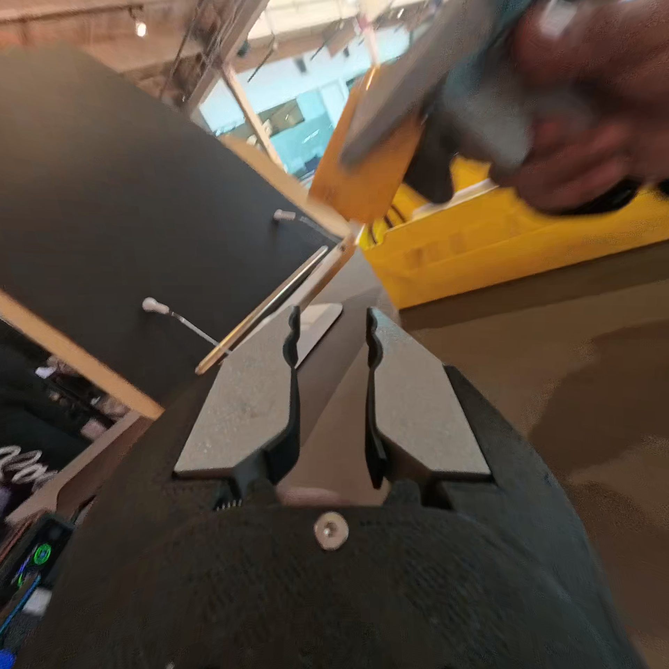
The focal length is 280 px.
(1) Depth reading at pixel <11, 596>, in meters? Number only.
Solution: 0.238
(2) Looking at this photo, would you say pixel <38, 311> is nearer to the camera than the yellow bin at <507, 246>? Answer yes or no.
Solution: Yes
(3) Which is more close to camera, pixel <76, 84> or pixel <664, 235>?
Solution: pixel <664, 235>
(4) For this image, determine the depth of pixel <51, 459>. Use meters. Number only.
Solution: 1.067
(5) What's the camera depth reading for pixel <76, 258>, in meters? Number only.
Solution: 0.235
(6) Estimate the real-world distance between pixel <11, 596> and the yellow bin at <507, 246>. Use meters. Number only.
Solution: 0.529
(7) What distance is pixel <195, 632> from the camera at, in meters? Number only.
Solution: 0.039
